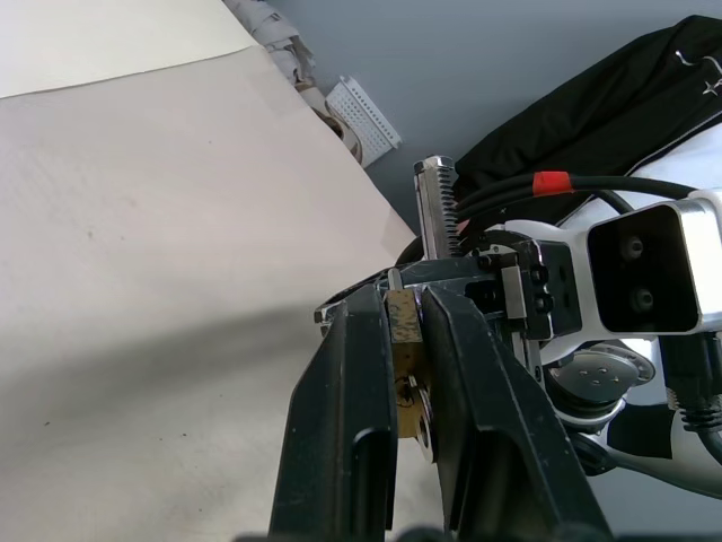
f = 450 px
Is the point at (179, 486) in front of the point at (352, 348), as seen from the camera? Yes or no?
no
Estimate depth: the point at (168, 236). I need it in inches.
10.3 inches
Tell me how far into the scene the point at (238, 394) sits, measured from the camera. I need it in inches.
9.4 inches
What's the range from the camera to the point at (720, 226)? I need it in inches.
5.2 inches
